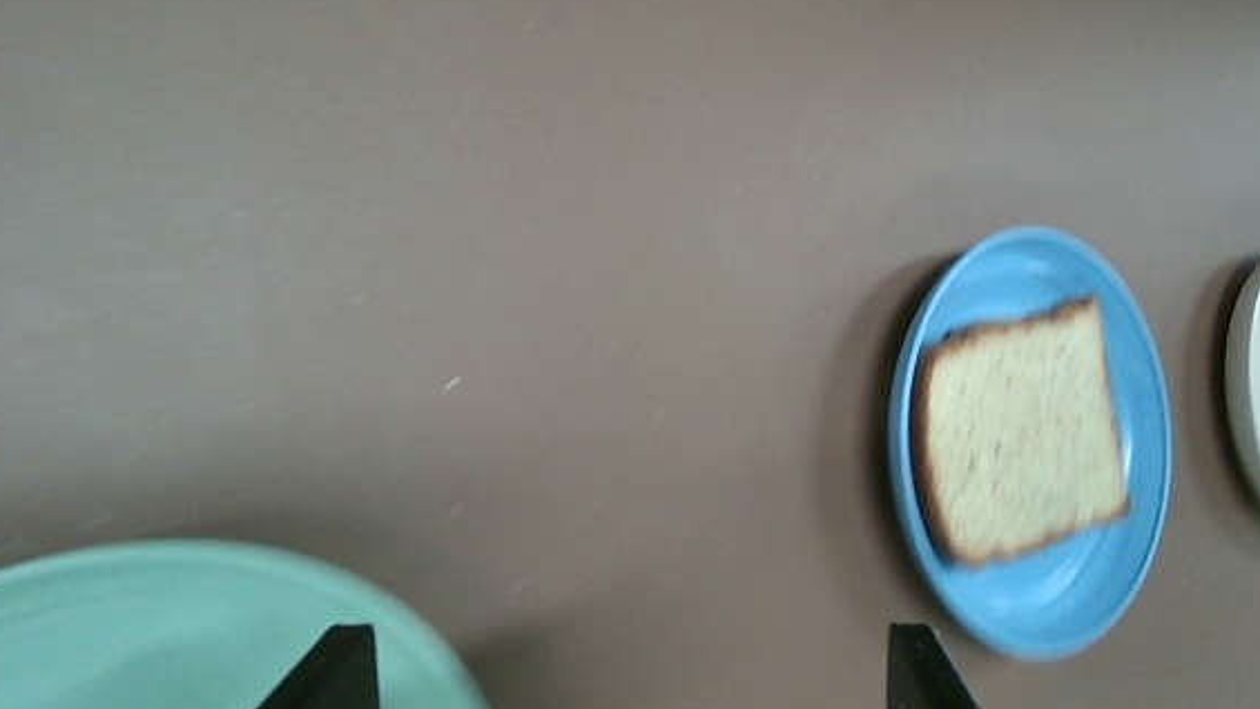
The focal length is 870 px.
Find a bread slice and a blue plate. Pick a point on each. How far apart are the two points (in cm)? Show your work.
Bread slice: pixel (1018, 433), depth ~ 39.7 cm
Blue plate: pixel (1042, 605), depth ~ 41.1 cm
Offset across the image ~ 8.6 cm
Depth offset = 41.1 - 39.7 = 1.4 cm
Total distance = sqrt(offset across the image**2 + depth offset**2) = sqrt(8.6**2 + 1.4**2) = 8.7 cm
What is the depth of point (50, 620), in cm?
21.5
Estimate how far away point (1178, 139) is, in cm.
53.7
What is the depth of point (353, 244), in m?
0.275
